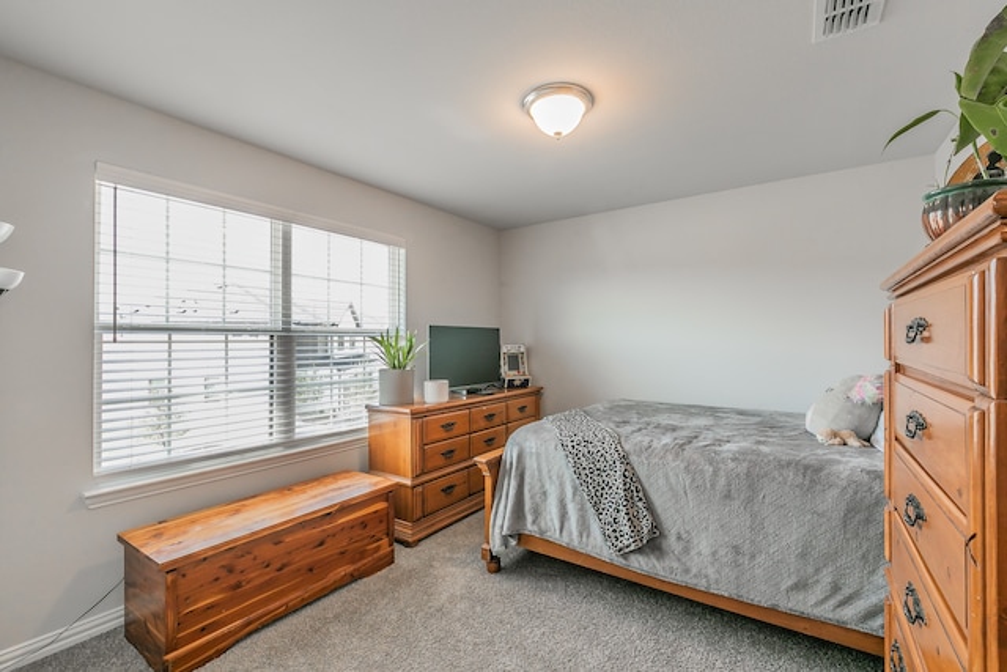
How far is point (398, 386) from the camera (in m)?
3.27
